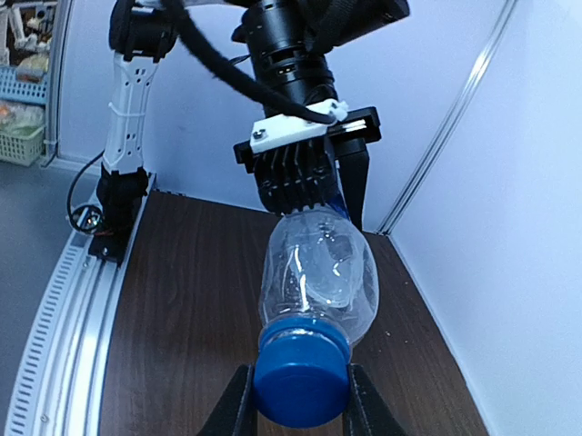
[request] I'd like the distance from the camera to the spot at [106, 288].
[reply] 44.0 cm
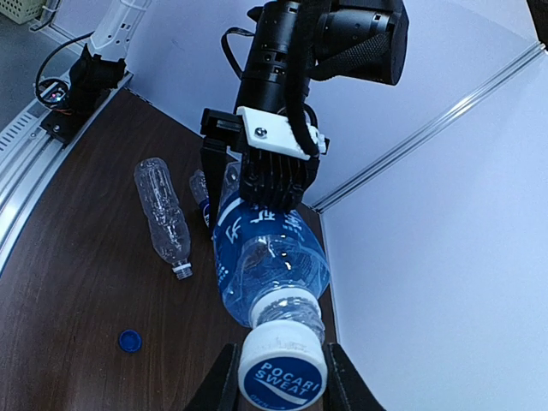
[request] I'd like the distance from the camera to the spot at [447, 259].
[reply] 59.0 cm
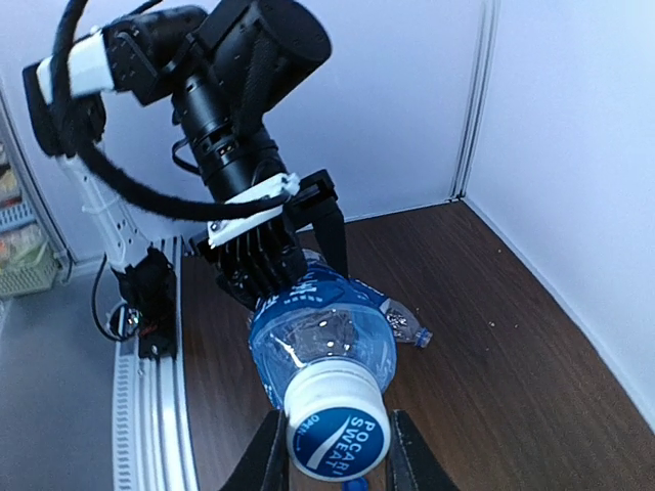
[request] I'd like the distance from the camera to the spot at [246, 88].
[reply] 18.0 cm
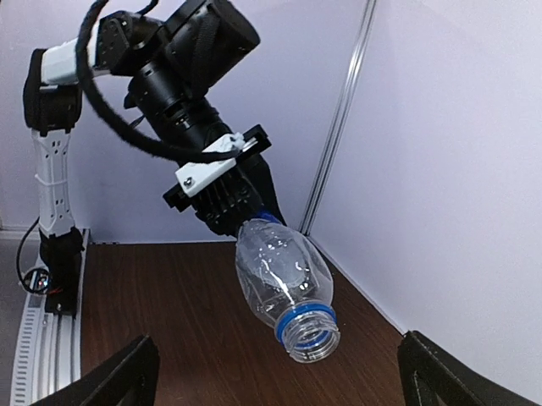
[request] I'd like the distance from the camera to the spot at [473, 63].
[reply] 49.8 cm
